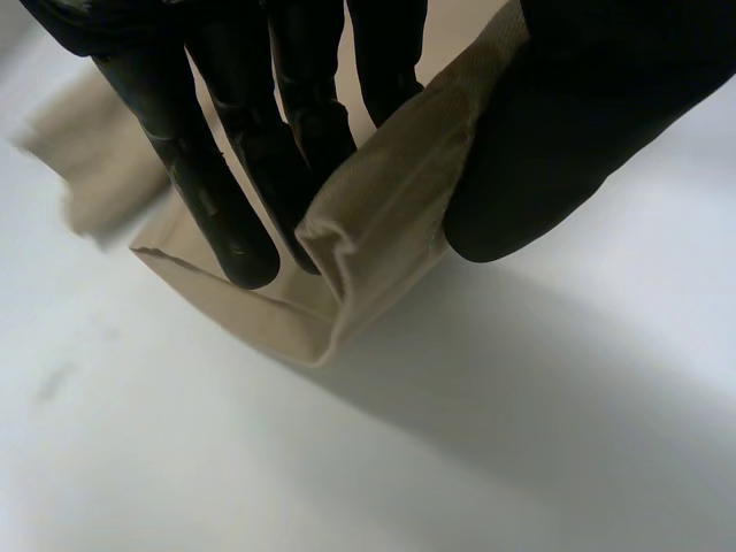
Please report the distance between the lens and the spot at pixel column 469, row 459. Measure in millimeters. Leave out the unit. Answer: 202
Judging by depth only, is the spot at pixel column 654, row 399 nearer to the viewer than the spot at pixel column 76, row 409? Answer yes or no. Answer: yes
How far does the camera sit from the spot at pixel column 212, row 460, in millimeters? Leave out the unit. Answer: 234
